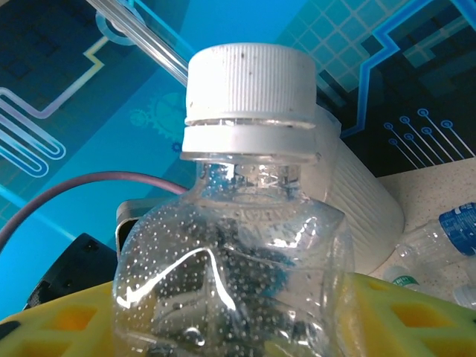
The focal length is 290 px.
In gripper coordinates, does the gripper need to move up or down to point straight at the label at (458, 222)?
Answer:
You'd move down.
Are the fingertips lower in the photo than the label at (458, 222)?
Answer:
Yes.
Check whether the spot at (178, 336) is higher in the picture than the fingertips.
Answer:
No.
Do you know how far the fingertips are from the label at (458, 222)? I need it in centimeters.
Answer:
That's about 41.3 centimetres.
